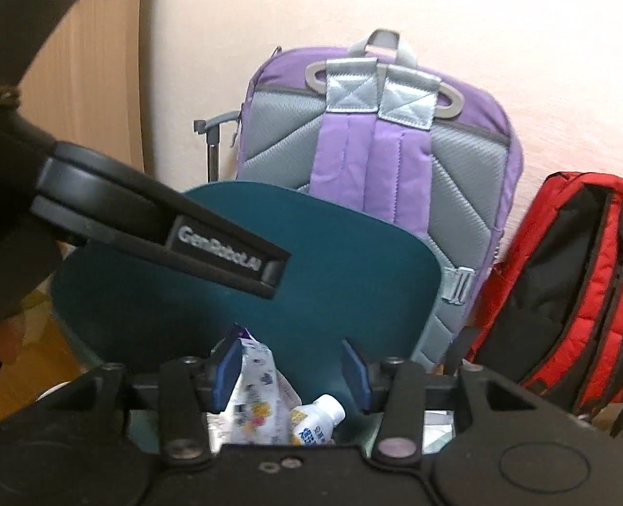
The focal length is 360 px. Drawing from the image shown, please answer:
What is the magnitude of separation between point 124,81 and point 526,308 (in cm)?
73.3

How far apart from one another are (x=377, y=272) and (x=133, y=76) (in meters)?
0.560

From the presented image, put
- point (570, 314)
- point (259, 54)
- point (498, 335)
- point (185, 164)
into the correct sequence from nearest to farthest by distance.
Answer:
point (570, 314), point (498, 335), point (259, 54), point (185, 164)

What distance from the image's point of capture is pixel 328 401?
0.395 meters

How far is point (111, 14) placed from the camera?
1.507 ft

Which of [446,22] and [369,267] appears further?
[446,22]

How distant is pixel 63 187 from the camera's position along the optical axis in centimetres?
6.7

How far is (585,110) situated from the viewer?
0.347 metres

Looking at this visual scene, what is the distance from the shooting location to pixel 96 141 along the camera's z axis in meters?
0.604

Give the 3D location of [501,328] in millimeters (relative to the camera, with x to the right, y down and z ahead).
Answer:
(255, 99, 426)

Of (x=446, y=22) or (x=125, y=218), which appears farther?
(x=446, y=22)

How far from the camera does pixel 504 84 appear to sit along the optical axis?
0.390 meters

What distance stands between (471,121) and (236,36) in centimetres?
42.7

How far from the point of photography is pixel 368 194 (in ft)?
1.115

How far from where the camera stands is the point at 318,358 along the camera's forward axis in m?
0.384

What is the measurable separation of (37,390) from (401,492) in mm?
1115

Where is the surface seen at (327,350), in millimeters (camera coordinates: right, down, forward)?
(17, 104, 373)

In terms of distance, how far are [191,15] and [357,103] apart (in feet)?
1.450

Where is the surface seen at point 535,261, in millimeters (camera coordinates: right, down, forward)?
(285, 10, 394)

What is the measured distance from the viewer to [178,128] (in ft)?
2.168

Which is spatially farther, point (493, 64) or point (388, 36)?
point (493, 64)

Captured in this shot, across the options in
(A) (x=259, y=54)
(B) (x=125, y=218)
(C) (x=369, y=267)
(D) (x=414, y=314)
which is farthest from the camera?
(A) (x=259, y=54)

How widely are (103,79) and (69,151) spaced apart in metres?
0.646
